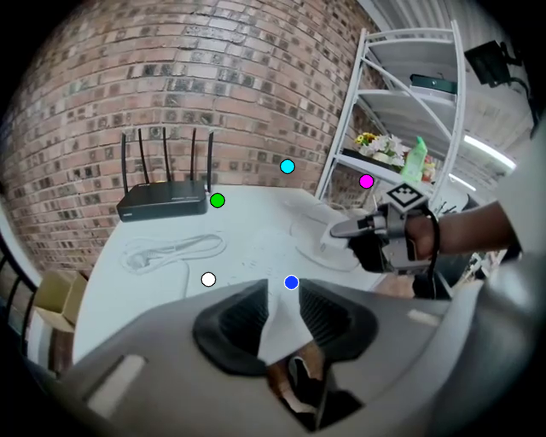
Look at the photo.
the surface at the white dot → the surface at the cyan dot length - 62 cm
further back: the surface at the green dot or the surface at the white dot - The surface at the green dot
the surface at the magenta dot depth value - 111 cm
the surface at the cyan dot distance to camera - 65 cm
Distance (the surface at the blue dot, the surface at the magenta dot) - 134 cm
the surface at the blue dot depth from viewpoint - 22 cm
